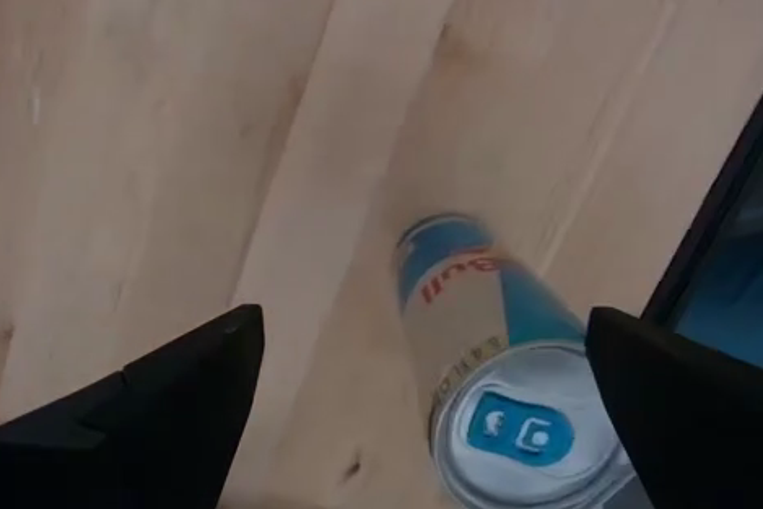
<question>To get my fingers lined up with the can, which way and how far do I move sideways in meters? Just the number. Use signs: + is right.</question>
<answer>0.03</answer>
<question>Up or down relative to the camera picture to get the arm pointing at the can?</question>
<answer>down</answer>
